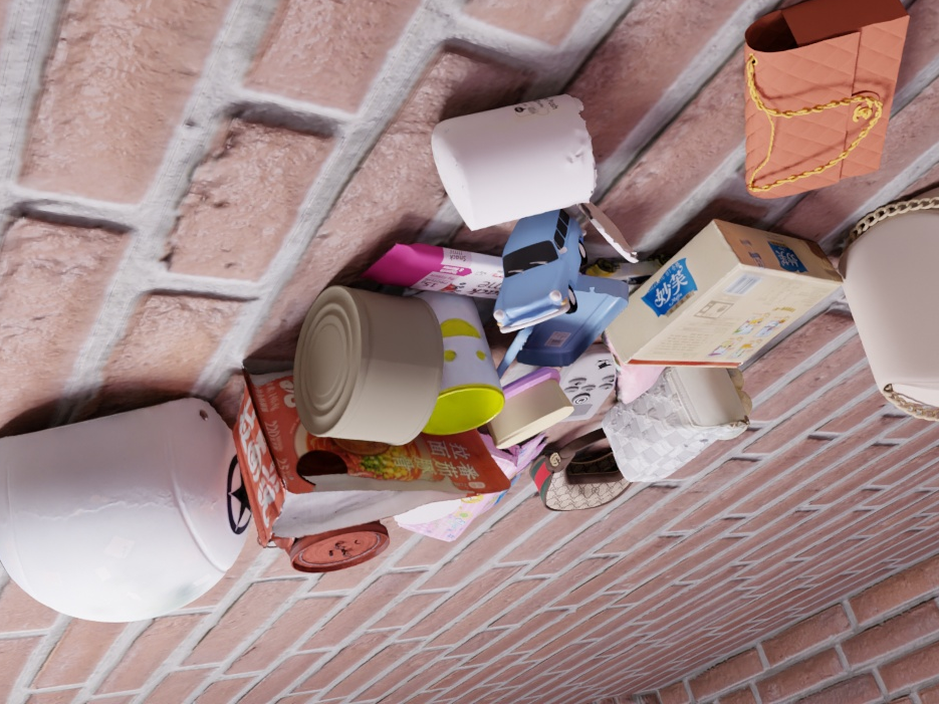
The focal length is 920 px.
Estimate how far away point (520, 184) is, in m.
0.62
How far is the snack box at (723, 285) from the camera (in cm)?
89.1
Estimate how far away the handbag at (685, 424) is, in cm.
108.7
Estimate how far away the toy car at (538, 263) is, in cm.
71.6
